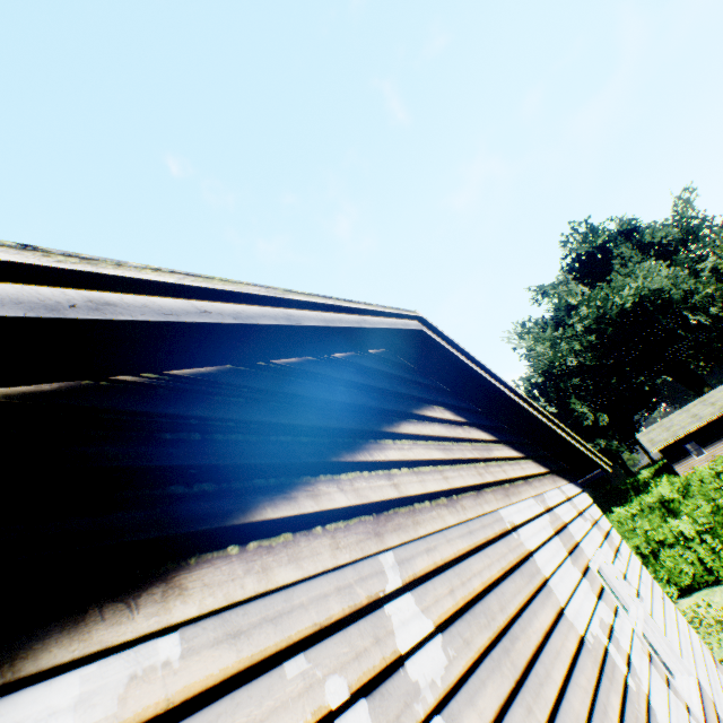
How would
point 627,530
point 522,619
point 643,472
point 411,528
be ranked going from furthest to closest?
1. point 643,472
2. point 627,530
3. point 522,619
4. point 411,528

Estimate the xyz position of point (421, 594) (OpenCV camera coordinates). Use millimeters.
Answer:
(357, 1379, 2137)

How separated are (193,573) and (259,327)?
1.11 m

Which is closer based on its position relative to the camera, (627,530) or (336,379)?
(336,379)

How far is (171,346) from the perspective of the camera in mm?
1761

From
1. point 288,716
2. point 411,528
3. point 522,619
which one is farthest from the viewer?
point 522,619

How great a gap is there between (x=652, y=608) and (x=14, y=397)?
748cm

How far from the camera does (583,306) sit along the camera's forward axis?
5575cm

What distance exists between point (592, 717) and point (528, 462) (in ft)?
11.5

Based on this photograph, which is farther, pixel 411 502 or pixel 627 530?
pixel 627 530

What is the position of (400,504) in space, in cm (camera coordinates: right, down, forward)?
(28, 102, 259)

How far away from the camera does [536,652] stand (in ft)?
8.34

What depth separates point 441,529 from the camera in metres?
2.74

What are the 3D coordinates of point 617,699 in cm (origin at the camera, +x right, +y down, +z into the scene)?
(204, 269, 288)

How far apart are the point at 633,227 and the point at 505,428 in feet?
227

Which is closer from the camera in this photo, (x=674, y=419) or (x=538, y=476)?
(x=538, y=476)

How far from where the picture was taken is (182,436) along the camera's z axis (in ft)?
5.65

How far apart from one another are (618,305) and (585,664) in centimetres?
5829

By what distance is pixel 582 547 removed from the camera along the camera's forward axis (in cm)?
480

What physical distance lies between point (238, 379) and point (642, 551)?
56.3 ft

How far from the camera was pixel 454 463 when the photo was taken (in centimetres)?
371

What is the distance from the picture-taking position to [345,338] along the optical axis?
10.7 ft

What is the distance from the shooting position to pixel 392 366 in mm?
4332
